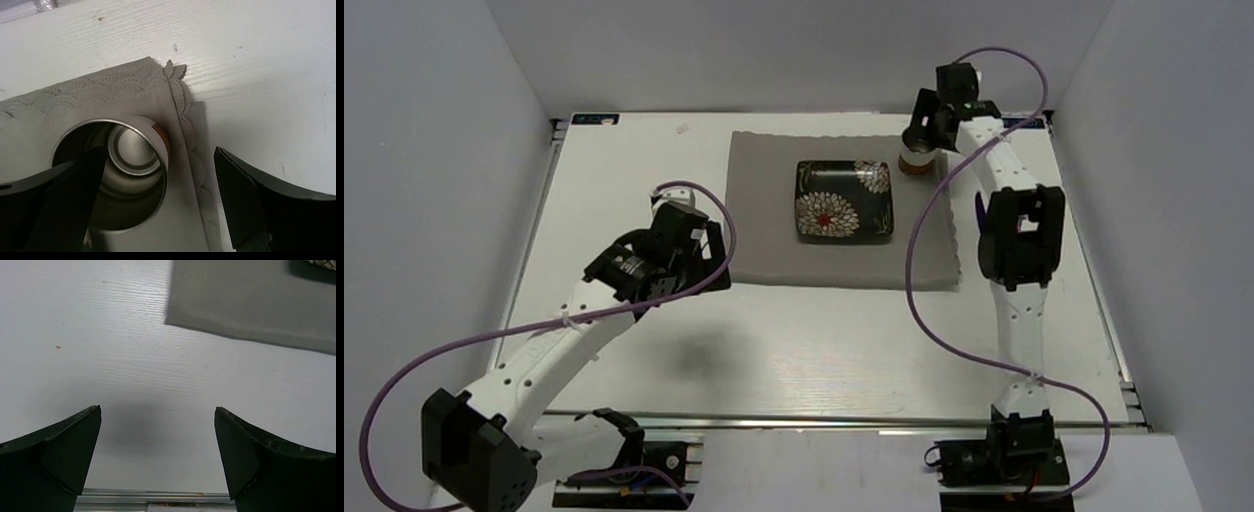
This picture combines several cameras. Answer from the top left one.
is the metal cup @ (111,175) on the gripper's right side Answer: No
